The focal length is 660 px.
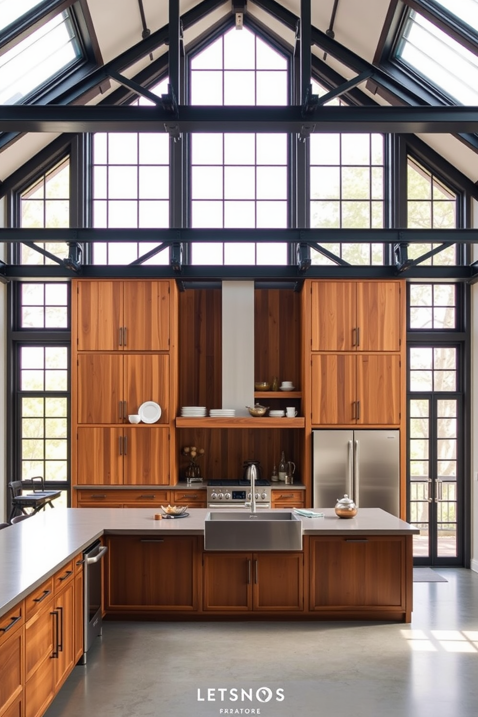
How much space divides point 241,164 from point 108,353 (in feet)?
9.21

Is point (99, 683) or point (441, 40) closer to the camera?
point (99, 683)

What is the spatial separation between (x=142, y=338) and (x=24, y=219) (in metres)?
2.10

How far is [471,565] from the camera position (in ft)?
24.7

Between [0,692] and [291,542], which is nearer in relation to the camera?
[0,692]

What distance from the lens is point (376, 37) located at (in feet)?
21.4

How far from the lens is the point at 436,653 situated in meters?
4.55

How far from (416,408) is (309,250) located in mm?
2403

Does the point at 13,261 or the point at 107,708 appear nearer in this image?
the point at 107,708

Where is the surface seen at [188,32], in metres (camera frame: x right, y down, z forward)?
(-0.58, -3.76, 7.58)

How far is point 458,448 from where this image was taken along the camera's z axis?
778cm

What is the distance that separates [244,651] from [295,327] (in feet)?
13.8

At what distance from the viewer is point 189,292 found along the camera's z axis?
7895 millimetres

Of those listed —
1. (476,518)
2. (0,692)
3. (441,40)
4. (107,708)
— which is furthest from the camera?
(476,518)

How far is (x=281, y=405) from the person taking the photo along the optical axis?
7840 millimetres

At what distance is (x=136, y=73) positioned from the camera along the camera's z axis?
7680mm

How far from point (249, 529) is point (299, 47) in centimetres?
512

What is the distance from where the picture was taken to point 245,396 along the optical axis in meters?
7.38

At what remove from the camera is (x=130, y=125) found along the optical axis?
14.5 ft

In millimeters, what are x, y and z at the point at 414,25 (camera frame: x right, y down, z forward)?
(1633, -3098, 6117)

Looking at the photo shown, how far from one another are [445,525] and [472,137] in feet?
14.3

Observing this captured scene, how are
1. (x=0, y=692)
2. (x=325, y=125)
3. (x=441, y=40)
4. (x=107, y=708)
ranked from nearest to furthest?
(x=0, y=692)
(x=107, y=708)
(x=325, y=125)
(x=441, y=40)

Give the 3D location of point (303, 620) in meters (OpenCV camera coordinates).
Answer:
(0.51, 2.06, 5.16)
